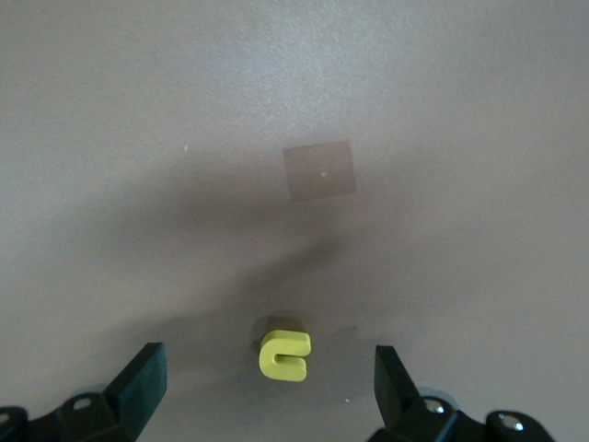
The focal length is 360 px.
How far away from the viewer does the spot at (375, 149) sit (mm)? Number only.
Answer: 158
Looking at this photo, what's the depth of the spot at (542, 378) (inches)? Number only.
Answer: 7.4
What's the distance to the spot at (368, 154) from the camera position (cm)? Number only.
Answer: 15.9
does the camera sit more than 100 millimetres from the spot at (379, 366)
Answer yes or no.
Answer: yes
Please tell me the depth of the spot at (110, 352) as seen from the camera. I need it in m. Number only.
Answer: 0.179
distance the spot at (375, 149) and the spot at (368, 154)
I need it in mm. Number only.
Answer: 3
